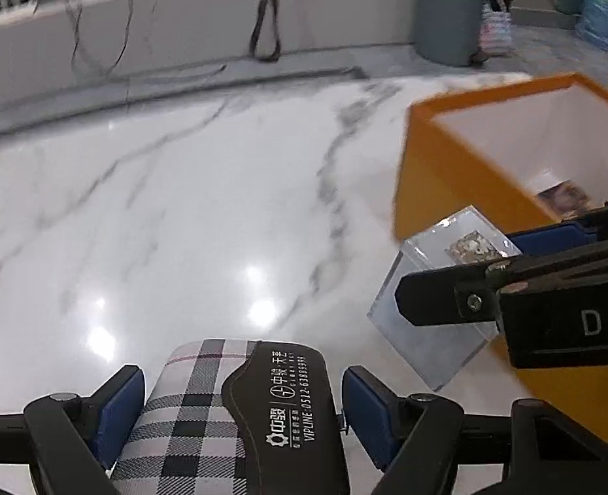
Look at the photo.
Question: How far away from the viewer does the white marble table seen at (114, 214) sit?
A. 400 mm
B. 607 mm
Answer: A. 400 mm

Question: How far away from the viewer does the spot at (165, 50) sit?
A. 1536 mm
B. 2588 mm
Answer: A. 1536 mm

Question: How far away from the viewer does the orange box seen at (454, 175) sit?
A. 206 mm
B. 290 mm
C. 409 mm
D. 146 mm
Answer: B. 290 mm

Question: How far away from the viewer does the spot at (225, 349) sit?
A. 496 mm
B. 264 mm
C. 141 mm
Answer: C. 141 mm

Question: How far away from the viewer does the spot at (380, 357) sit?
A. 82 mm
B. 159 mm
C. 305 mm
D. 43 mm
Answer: C. 305 mm

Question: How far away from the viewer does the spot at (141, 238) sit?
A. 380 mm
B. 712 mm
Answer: A. 380 mm

